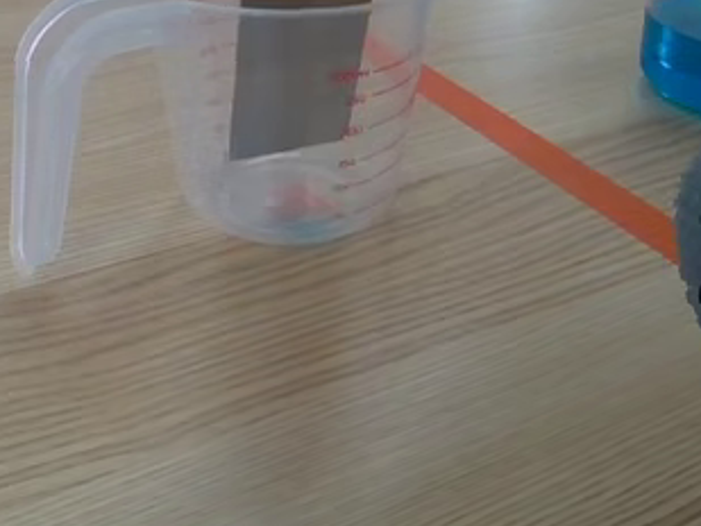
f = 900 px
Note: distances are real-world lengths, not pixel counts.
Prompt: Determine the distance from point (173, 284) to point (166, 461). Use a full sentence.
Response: The direct distance between point (173, 284) and point (166, 461) works out to 71 mm.

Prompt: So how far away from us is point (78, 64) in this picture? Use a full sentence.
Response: From the viewpoint of this photo, point (78, 64) is 237 mm away.

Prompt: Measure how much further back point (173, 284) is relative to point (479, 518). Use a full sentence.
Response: Taking point (479, 518) as the reference, point (173, 284) is farther away by 62 mm.

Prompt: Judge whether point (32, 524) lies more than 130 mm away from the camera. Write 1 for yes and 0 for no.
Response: 1

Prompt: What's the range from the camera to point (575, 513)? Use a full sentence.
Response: The z-distance from the camera to point (575, 513) is 216 mm.

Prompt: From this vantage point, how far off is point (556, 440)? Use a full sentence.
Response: Point (556, 440) lies at roughly 234 mm from the camera.

